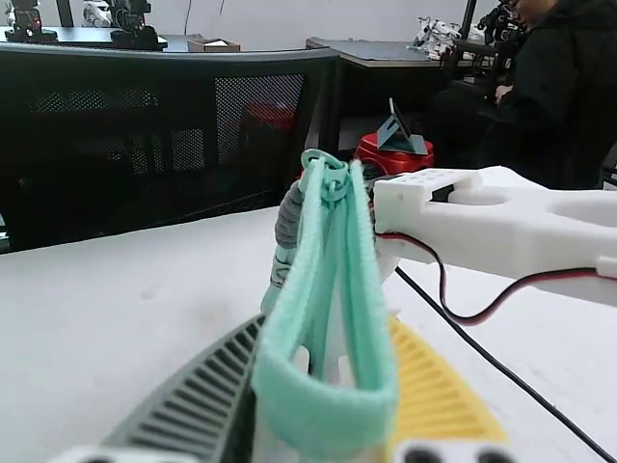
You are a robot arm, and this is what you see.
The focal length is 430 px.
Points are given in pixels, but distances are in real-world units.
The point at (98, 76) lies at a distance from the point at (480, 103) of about 150.8cm.
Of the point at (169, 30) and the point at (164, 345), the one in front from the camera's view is the point at (164, 345).
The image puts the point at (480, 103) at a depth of 164.7cm.
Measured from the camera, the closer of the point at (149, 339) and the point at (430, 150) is the point at (149, 339).
